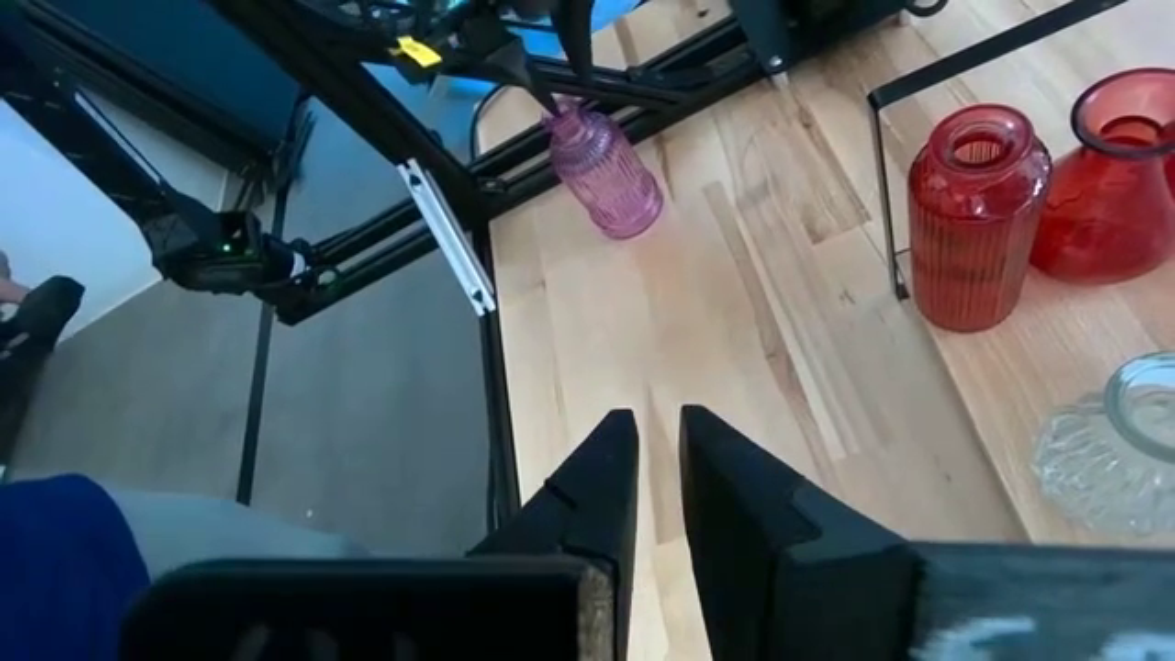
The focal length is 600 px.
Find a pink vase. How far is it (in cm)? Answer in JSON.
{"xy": [601, 171], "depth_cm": 45.8}
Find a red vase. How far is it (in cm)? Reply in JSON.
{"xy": [1107, 221], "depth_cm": 27.8}
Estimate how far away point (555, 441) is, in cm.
47.1
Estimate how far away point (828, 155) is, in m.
0.463
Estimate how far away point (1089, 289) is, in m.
0.307
